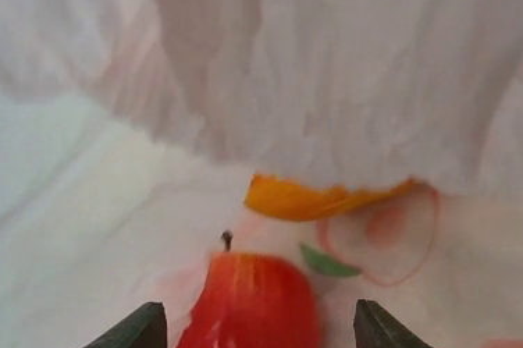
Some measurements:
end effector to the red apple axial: 3 centimeters
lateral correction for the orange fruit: Right
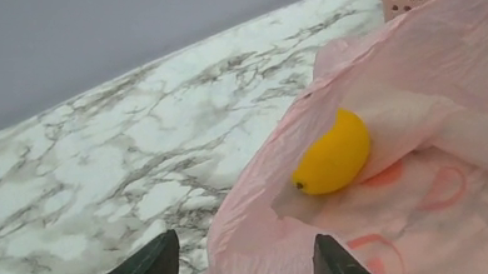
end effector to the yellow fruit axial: 20 centimeters
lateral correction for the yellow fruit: Right
